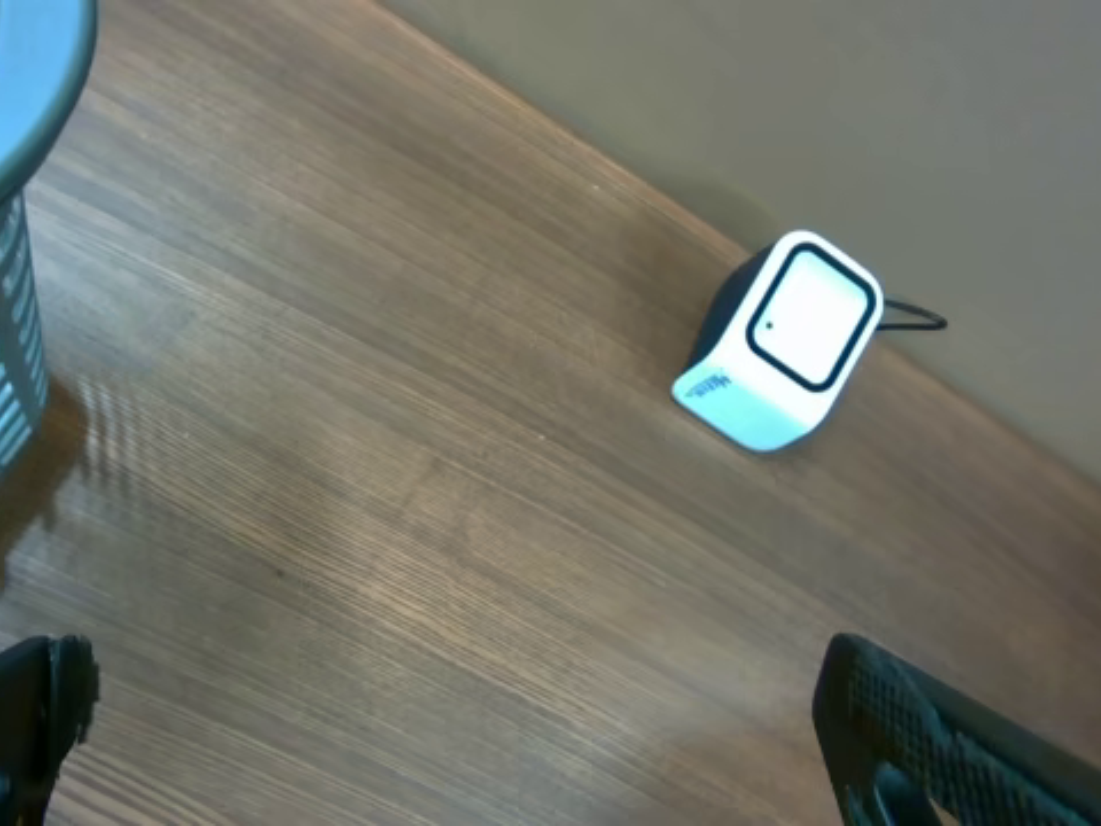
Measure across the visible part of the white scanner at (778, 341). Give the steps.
Real span ≈ 14.1 cm
Edges: (727, 434), (832, 246)
Span in the image = √((832 - 727)² + (434 - 246)²) = 215 px
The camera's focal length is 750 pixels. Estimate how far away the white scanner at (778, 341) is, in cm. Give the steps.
Distance = focal length × real span / span in the image = 750 × 14.1 / 215 = 49.2 cm
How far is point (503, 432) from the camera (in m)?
0.476
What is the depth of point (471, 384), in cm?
47.9
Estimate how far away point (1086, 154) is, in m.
0.430
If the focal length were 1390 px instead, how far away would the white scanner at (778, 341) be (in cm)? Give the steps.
Distance = focal length × real span / span in the image = 1390 × 14.1 / 215 = 91.2 cm
